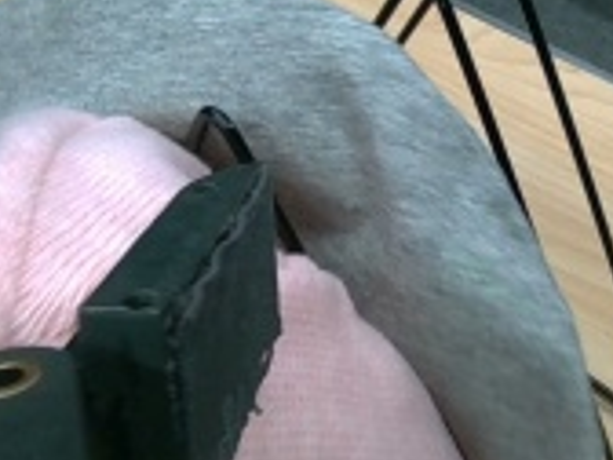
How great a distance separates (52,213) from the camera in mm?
122

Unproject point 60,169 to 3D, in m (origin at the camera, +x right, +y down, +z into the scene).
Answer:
(-0.038, -0.010, 0.133)

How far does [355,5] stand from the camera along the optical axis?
0.460m

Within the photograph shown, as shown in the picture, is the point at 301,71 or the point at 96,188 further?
the point at 301,71

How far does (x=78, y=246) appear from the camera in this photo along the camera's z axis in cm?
11.8

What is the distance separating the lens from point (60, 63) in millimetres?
186

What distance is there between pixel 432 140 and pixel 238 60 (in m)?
0.043

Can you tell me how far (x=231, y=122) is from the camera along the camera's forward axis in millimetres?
164

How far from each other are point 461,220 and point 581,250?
0.208 meters

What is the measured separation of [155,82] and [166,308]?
11.0 centimetres

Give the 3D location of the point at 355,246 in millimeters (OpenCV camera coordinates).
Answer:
(11, 3, 165)

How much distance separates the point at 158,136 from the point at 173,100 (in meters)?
0.022

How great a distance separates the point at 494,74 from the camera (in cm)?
41.4

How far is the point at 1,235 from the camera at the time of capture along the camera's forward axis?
115 mm

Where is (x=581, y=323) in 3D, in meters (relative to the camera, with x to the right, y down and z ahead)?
(0.114, 0.039, 0.319)

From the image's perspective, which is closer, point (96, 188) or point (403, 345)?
point (96, 188)

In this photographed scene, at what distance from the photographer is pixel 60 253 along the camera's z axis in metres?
0.116

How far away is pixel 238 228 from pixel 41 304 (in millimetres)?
36

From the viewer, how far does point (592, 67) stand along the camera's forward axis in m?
1.227
